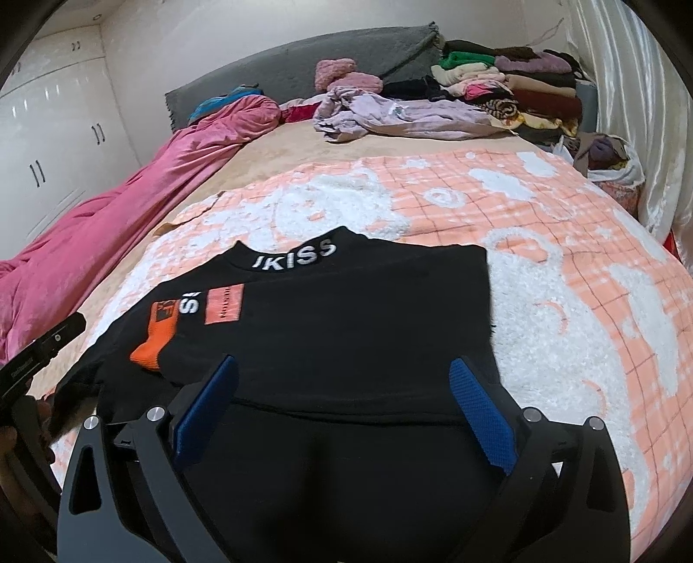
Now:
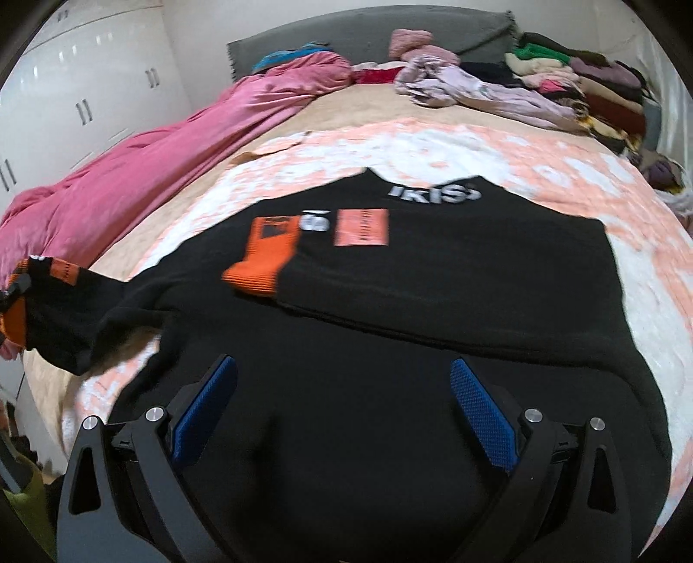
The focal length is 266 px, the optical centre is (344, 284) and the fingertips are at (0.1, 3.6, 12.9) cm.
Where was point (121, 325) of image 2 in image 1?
[74, 396]
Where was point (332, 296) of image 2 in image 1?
[191, 372]
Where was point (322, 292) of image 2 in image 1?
[185, 369]
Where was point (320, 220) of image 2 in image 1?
[193, 303]
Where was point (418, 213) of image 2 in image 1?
[271, 282]
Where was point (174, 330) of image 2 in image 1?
[105, 399]
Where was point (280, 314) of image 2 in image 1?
[167, 385]
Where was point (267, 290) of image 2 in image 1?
[156, 367]
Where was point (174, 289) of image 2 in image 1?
[103, 367]
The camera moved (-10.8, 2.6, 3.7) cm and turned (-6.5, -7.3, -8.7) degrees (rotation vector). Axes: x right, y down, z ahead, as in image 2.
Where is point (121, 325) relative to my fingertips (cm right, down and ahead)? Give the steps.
Match in image 1: (74, 396)
Lens distortion: too large to triangulate
Estimated depth ≈ 18.3 cm
Right of the camera ≈ -21.0 cm
Down from the camera ≈ 3.8 cm
Offset = (right, down, depth) − fingertips = (-21.0, 3.8, 18.3) − (0.1, 3.6, 12.9) = (-21.1, 0.2, 5.4) cm
Between the fingers? no
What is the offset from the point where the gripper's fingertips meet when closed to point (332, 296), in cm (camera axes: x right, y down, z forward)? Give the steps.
Match in image 1: (191, 372)
Lens distortion: too large to triangulate
Estimated depth ≈ 18.1 cm
Right of the camera = (x − centre x) × depth / focal length = (332 − 344) × 18.1 / 266 = -0.8 cm
Down from the camera = (y − centre y) × depth / focal length = (296 − 284) × 18.1 / 266 = 0.8 cm
Offset = (right, down, depth) − fingertips = (-0.8, 0.8, 18.1) − (0.1, 3.6, 12.9) = (-0.9, -2.8, 5.2) cm
Between the fingers? no
